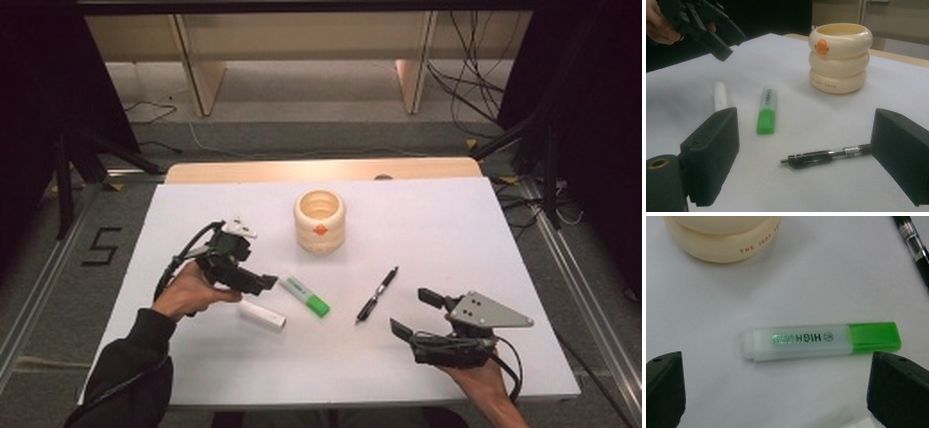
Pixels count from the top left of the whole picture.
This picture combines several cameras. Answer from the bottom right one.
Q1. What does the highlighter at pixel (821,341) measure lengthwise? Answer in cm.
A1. ~12.0 centimeters

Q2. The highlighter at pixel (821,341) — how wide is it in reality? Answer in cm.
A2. ~2.4 centimeters

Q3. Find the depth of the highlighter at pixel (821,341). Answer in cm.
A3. ~18.5 centimeters

